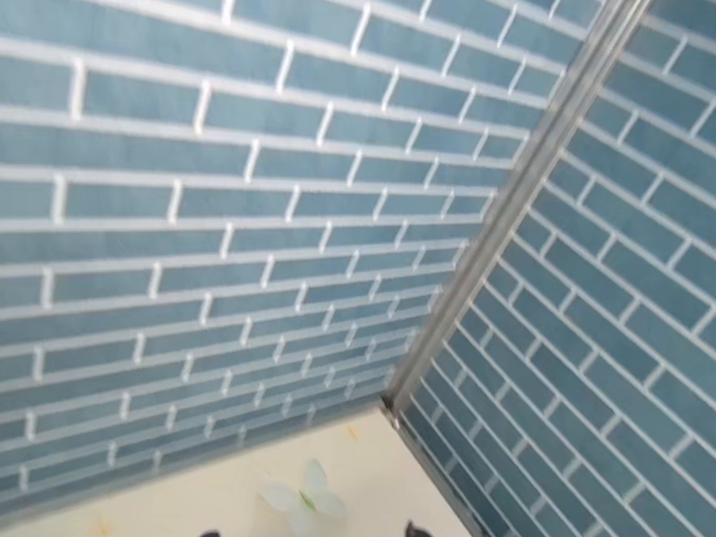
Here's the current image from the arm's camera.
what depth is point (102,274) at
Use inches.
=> 17.2
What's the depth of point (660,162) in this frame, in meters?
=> 0.634
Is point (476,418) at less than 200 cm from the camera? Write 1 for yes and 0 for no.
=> 1
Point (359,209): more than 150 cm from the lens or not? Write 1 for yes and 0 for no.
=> 0
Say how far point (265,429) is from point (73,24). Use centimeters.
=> 59.1
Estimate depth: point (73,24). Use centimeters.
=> 31.0
